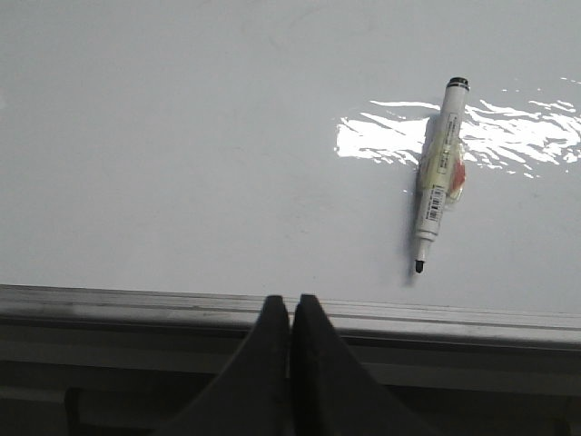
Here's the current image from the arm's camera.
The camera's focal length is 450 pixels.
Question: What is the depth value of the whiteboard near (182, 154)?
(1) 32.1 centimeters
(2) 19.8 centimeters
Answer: 1

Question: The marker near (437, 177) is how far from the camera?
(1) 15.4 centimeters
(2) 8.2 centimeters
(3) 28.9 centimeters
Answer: 3

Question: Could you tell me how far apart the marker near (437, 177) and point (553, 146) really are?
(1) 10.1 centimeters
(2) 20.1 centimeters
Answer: 1

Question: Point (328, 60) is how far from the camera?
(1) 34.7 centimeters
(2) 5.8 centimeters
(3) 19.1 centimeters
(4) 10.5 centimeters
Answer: 1

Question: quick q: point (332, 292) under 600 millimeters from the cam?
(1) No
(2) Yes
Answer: 2

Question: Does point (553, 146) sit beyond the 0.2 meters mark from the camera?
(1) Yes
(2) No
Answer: 1

